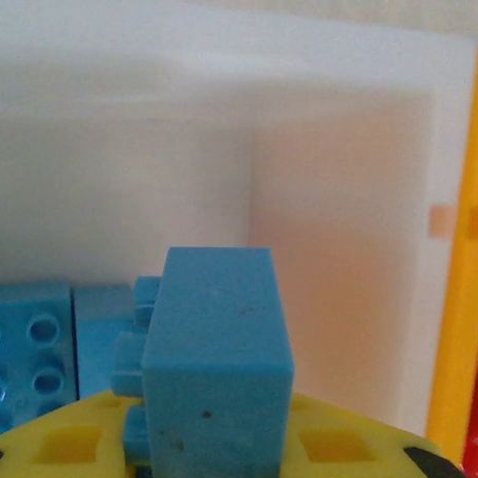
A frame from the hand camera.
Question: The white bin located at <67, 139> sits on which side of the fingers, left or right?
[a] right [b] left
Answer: b

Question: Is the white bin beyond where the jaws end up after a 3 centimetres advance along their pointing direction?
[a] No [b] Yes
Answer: b

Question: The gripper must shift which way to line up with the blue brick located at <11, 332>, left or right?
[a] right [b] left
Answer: b

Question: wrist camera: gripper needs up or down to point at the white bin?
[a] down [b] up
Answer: b

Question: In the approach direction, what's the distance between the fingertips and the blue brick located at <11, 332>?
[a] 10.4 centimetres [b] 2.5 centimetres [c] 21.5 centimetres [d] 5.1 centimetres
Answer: b

